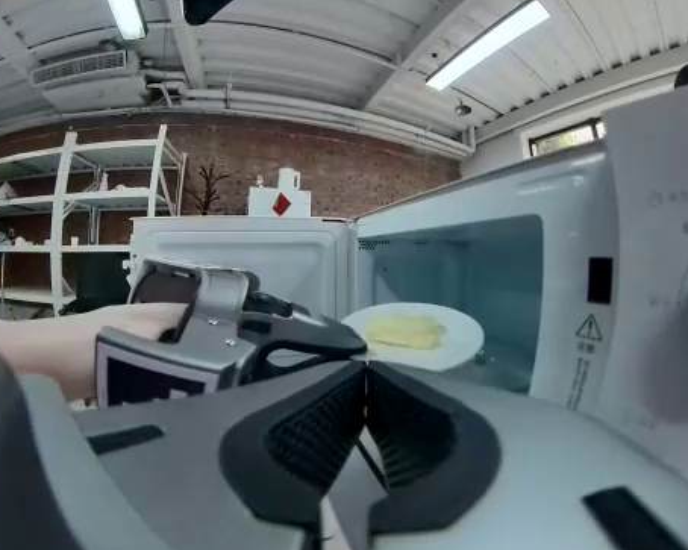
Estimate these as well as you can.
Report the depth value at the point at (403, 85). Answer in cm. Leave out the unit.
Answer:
189.0
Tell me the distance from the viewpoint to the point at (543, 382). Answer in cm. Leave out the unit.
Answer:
9.0
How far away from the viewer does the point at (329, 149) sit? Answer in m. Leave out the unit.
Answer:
2.409
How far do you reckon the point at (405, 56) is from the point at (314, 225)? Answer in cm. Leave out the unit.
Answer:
210.1
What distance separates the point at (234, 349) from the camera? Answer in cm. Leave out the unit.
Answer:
12.2
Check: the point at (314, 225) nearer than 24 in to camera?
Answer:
yes
